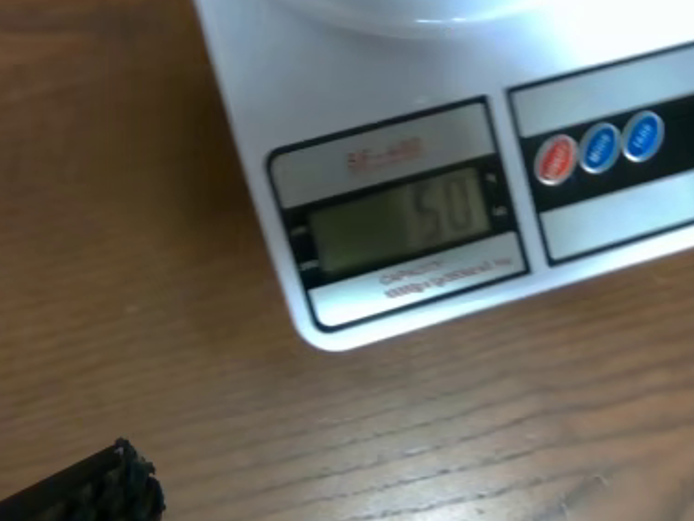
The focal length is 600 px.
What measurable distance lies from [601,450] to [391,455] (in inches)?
2.79

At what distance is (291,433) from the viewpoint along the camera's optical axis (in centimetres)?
19.5

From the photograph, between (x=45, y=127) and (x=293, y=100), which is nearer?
(x=293, y=100)

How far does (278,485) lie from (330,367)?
41 millimetres

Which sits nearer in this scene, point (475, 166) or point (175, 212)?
point (475, 166)

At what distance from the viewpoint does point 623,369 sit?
0.19 metres

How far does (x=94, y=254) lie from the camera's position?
19.9 centimetres

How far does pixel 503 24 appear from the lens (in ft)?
0.57

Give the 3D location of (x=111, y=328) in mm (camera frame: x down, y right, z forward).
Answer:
(21, -72, 199)

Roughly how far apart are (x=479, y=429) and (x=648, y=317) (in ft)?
0.23

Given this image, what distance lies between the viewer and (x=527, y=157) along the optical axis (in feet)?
0.58

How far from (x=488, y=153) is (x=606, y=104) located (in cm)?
4.0

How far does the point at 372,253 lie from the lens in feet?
0.58

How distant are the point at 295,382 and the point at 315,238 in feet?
0.16

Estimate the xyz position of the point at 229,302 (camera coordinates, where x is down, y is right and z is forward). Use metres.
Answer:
(0.014, -0.036, 0.197)

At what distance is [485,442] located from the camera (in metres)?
0.19

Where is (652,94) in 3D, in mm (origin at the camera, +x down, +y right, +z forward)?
(-52, 94, 174)

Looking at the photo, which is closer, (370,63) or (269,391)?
(370,63)

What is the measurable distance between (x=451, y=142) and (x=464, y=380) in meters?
0.08

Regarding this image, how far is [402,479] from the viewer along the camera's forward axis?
19.3 centimetres

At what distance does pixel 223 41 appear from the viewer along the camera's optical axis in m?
0.18
